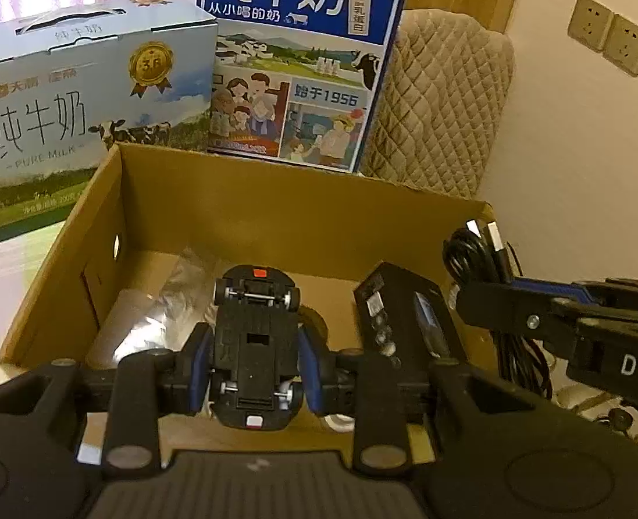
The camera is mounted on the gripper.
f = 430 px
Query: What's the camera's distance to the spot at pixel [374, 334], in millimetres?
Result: 360 mm.
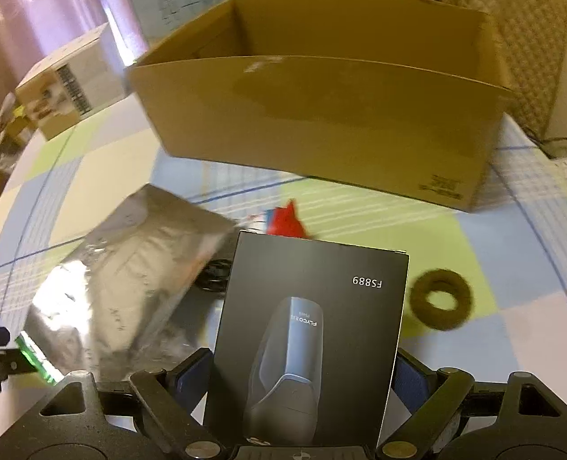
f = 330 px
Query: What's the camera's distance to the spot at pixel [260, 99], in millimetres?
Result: 262 mm.
